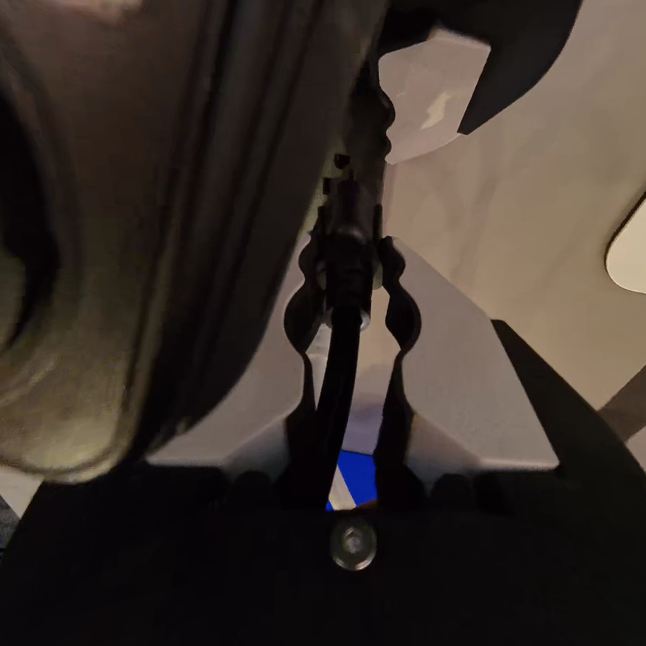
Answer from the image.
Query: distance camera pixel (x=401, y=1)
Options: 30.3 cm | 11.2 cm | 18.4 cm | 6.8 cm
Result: 6.8 cm
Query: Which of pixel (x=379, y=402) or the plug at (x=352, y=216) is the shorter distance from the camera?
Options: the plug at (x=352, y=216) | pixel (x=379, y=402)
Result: the plug at (x=352, y=216)
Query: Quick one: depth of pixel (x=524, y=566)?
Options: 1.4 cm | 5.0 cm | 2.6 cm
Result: 5.0 cm
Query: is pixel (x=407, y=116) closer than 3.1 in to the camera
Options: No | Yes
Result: No
